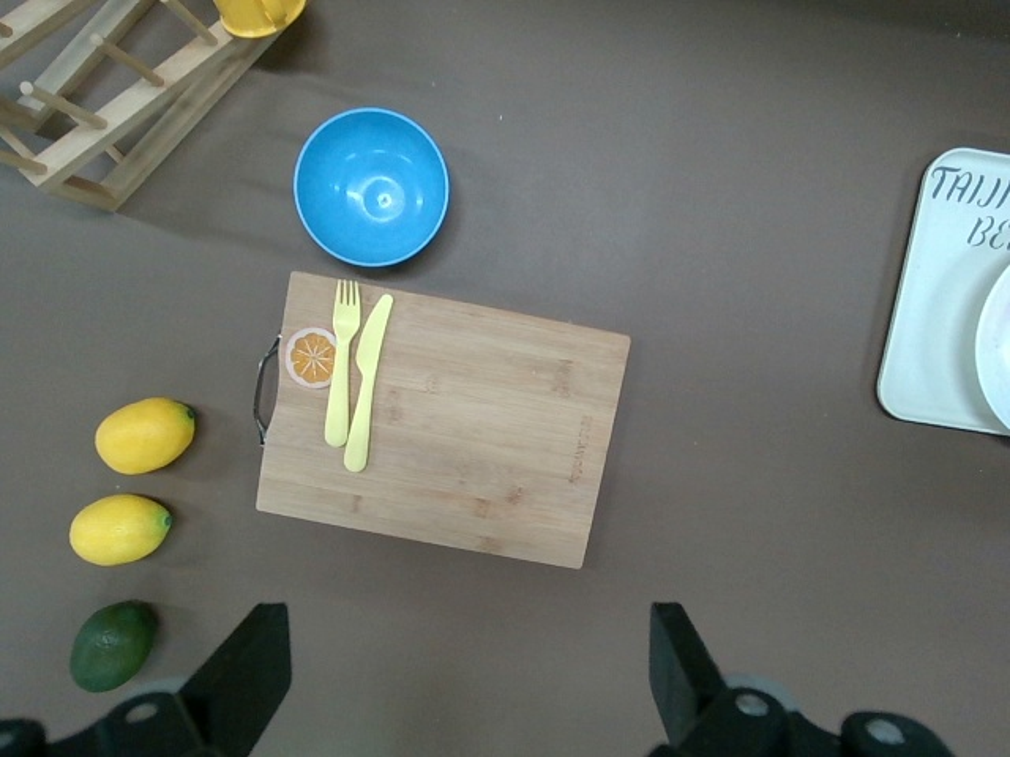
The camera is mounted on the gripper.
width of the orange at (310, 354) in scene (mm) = 46
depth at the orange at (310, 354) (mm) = 581
